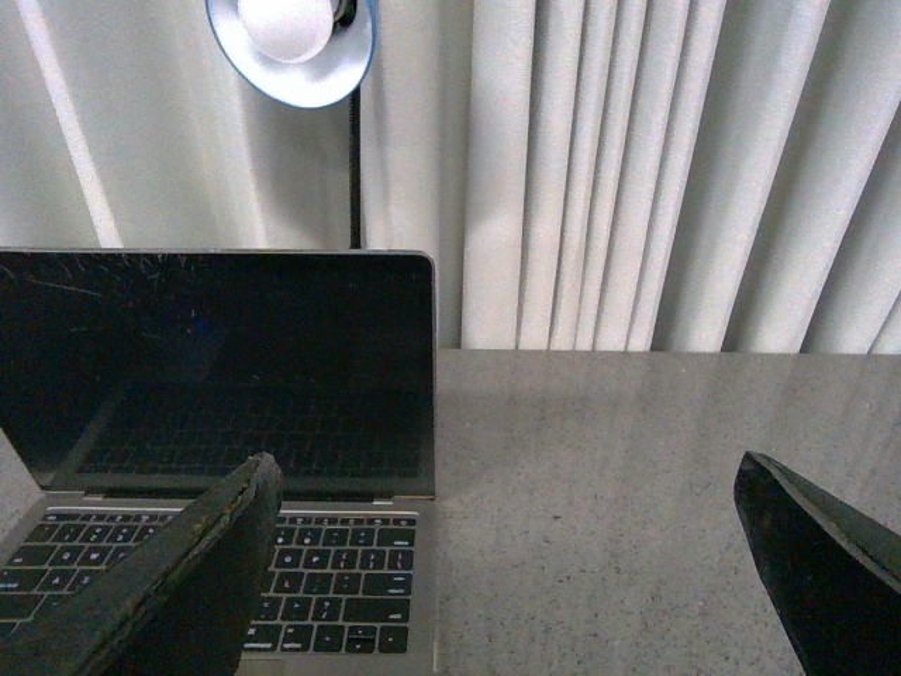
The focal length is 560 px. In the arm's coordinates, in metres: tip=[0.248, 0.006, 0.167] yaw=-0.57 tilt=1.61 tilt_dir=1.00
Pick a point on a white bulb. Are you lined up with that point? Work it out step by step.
White bulb: pixel (289, 28)
Where the gripper would land, going straight down: below the picture
Offset right in the picture ≈ -0.110 m
Offset up in the picture ≈ 0.327 m
Picture right, in the arm's axes = (cos(yaw), sin(yaw)) = (cos(-0.57), sin(-0.57)) = (0.842, -0.540)
Picture up, in the arm's axes = (-sin(yaw), cos(yaw)) = (0.540, 0.842)
Move = offset right × picture right + offset up × picture up = -0.110 × (0.842, -0.540) + 0.327 × (0.540, 0.842) = (0.084, 0.335) m
New position = tip + move = (0.248, 0.006) + (0.084, 0.335) = (0.332, 0.341) m
Distance to move = √(0.084² + 0.335²) = 0.345 m
Lined up (within 0.02 m)? 0.345 ≥ 0.02, so no
